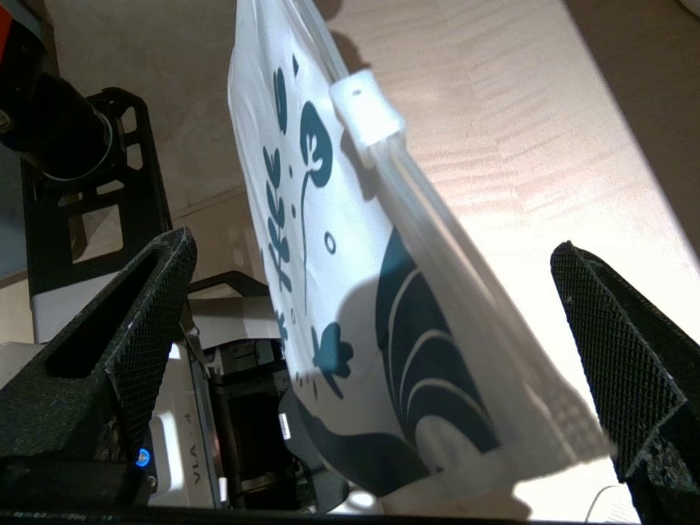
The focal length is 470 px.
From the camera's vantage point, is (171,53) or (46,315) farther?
(171,53)

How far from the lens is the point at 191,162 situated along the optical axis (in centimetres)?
125.4

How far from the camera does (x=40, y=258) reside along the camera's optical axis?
19.53 inches

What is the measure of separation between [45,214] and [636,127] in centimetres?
56.3

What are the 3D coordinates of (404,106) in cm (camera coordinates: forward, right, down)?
(32.2, 3.7, -10.7)

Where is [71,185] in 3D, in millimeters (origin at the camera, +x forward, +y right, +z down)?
(507, -307, -85)

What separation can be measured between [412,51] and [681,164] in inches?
7.30

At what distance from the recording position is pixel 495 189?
297 mm

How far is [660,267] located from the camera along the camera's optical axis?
27.1 centimetres

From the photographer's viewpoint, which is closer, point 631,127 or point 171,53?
point 631,127

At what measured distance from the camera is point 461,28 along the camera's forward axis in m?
0.332

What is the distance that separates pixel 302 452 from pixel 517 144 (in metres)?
0.646

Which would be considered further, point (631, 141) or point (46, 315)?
point (46, 315)

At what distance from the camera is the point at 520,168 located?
29.8cm

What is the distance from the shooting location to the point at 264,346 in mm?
827

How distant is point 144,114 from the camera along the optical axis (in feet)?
1.767

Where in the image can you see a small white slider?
[368, 116]

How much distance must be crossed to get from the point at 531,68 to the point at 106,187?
1.478 feet
